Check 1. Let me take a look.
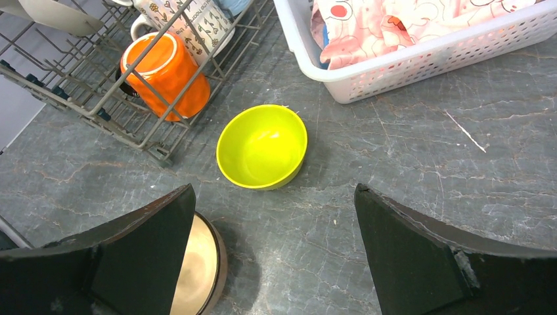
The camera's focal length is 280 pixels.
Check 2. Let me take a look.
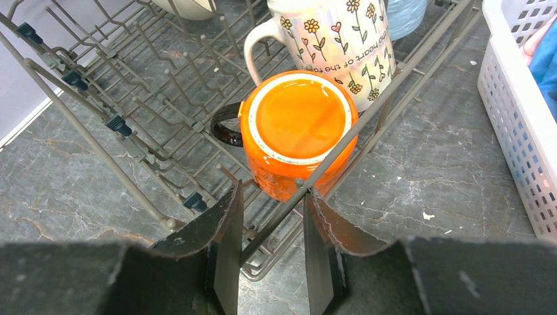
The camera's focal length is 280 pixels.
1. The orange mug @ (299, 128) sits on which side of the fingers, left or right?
right
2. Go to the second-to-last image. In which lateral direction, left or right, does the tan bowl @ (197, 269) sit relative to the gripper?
left
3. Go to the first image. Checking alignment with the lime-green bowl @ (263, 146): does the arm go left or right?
left
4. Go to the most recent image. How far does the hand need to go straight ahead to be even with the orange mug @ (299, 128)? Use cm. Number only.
5.9
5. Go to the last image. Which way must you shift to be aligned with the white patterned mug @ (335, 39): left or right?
right
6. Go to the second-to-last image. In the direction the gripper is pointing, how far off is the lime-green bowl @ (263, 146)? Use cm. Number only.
17.6
